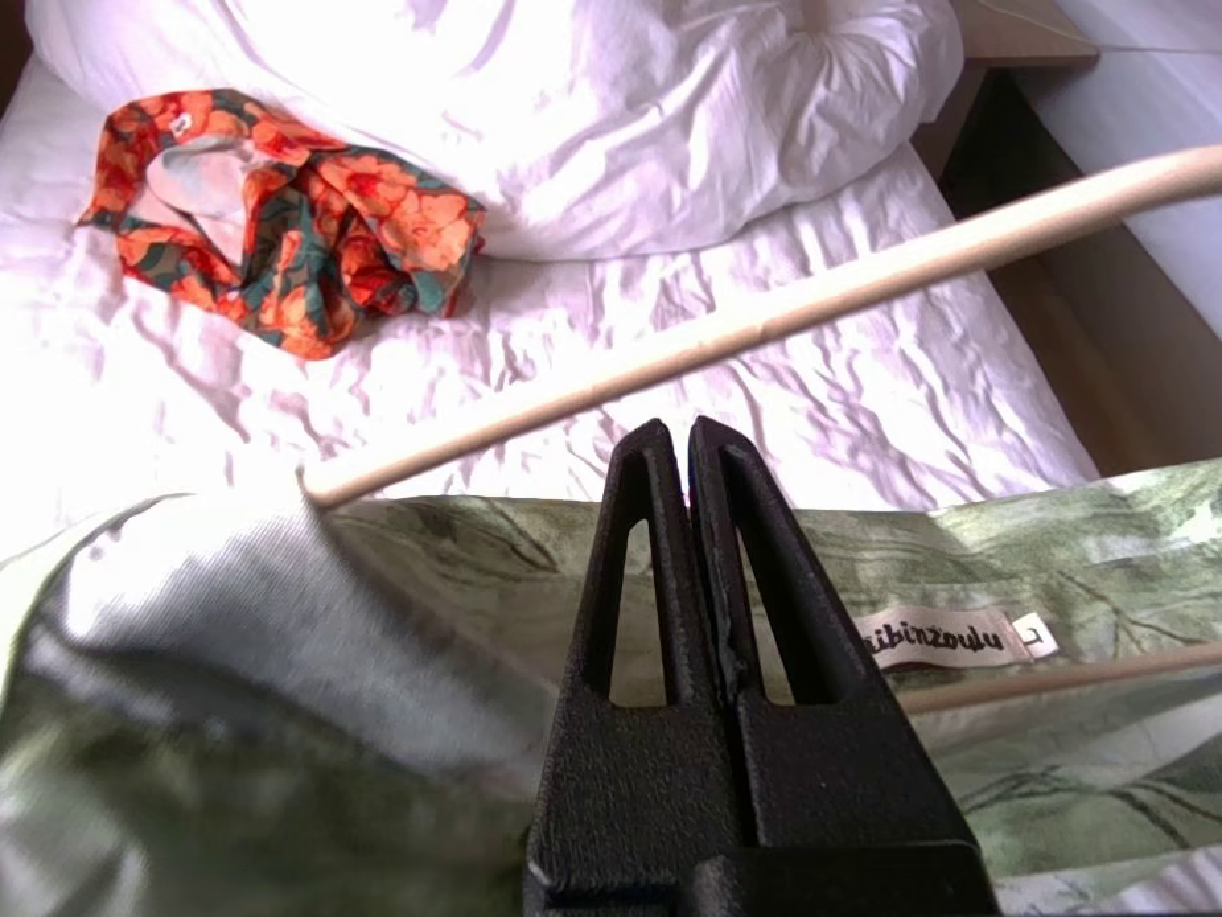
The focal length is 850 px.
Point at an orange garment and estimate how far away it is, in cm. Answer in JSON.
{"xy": [288, 218], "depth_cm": 82.6}
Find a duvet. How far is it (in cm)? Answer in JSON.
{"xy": [551, 119], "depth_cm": 85.9}
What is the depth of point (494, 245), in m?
0.921
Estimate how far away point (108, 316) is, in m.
0.869
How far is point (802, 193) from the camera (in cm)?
100.0
